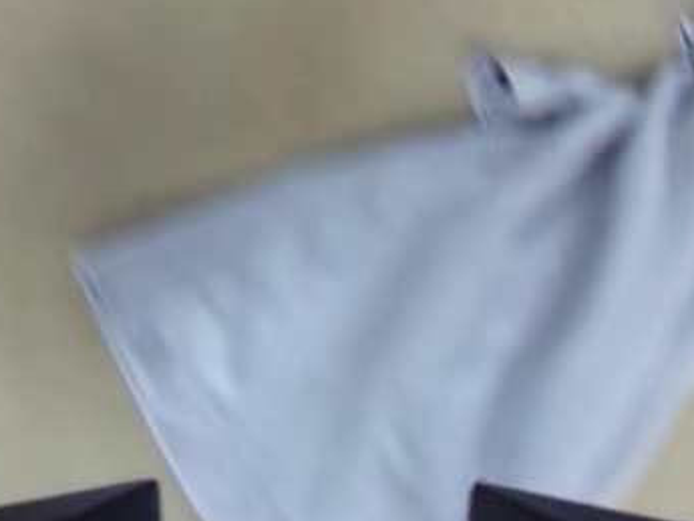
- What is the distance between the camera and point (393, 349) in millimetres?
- 219mm
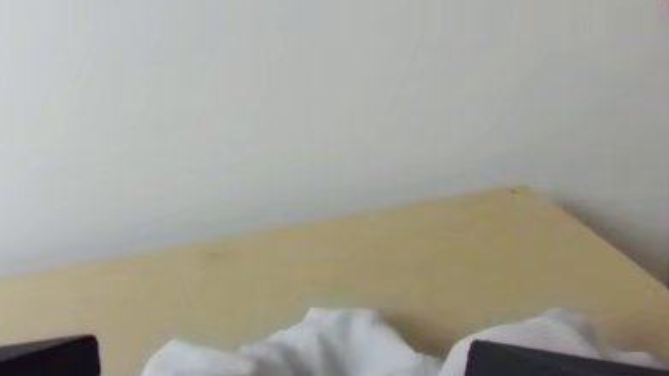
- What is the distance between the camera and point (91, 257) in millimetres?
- 584mm
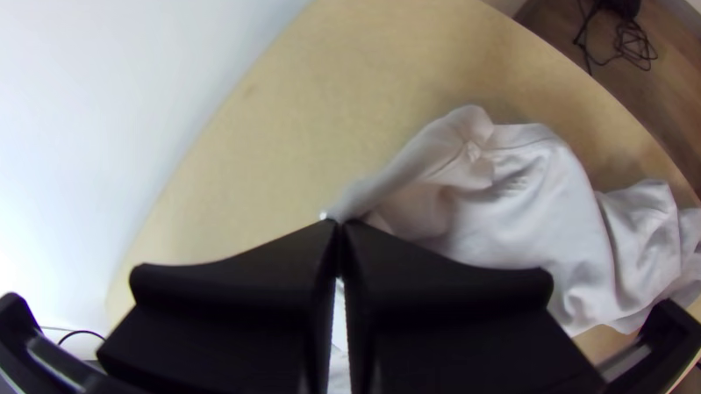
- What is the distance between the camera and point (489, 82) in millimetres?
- 273mm
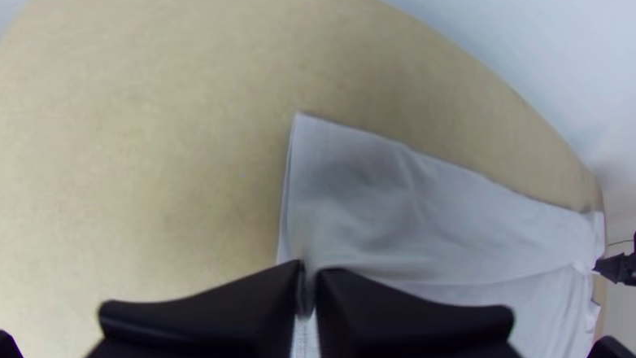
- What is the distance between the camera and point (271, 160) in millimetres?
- 154mm
